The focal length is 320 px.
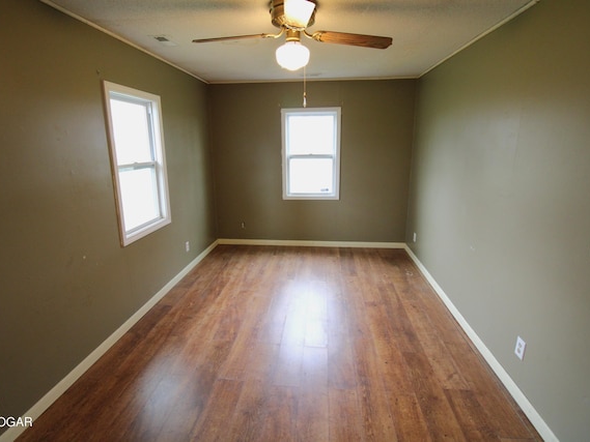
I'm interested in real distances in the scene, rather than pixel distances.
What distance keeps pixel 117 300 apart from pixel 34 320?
81 cm

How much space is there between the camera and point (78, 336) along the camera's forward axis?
2.24 metres

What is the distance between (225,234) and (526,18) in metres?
4.36

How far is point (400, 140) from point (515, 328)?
10.4 ft

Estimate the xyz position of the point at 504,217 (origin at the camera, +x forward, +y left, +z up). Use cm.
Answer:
(229, -145, 2)

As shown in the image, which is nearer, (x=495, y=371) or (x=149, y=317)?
(x=495, y=371)

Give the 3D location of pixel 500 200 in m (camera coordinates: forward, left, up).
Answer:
(2.34, -1.46, 0.15)

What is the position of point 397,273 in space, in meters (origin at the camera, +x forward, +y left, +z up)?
(4.11, -1.29, -0.66)

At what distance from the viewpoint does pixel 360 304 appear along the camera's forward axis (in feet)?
10.9

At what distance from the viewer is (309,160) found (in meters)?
4.94

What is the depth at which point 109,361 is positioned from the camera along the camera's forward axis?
7.93ft

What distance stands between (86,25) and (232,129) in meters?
2.65

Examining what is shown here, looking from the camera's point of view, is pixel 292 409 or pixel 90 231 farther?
pixel 90 231

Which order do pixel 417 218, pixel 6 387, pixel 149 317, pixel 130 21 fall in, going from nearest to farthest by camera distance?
pixel 6 387, pixel 130 21, pixel 149 317, pixel 417 218

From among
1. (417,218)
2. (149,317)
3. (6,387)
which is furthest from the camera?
(417,218)

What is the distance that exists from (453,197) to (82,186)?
10.5 ft

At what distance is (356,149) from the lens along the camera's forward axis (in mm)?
4781

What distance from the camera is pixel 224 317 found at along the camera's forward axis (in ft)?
10.1

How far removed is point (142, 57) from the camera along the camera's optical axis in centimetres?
299

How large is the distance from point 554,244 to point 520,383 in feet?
3.06

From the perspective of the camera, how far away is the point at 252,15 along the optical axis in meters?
2.19

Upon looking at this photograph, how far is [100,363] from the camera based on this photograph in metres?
2.39
